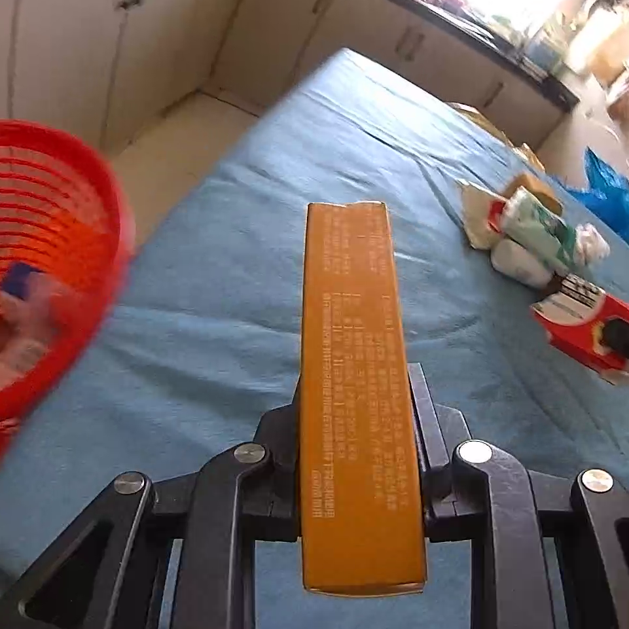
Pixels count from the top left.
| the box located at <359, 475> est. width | 2.5 centimeters |
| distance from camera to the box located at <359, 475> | 7.5 centimeters |
